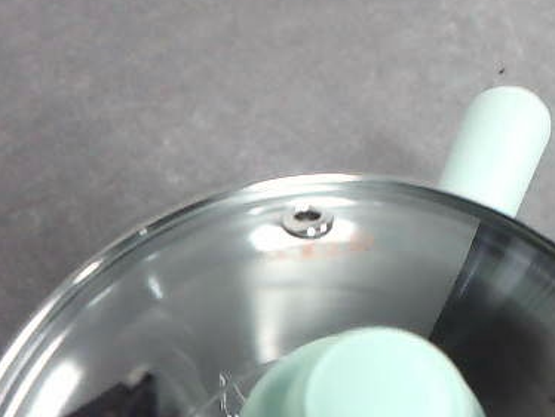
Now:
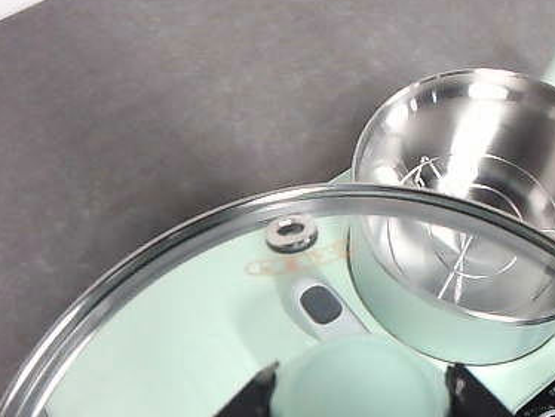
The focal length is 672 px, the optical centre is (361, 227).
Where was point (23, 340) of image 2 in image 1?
out of view
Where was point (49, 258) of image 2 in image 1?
out of view
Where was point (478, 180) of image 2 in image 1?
out of view
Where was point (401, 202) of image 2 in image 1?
moved
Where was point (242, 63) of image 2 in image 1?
out of view
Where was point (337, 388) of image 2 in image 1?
moved
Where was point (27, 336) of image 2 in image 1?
out of view
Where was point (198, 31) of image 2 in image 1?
out of view
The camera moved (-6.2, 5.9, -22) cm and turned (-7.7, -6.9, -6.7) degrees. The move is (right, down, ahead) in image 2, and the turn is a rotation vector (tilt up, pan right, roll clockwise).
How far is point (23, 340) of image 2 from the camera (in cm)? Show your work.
Match in image 1: out of view, so can't triangulate
Estimated depth ~ 45.7 cm
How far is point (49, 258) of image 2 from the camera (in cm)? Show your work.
Match in image 1: out of view, so can't triangulate
Estimated depth ~ 48.4 cm
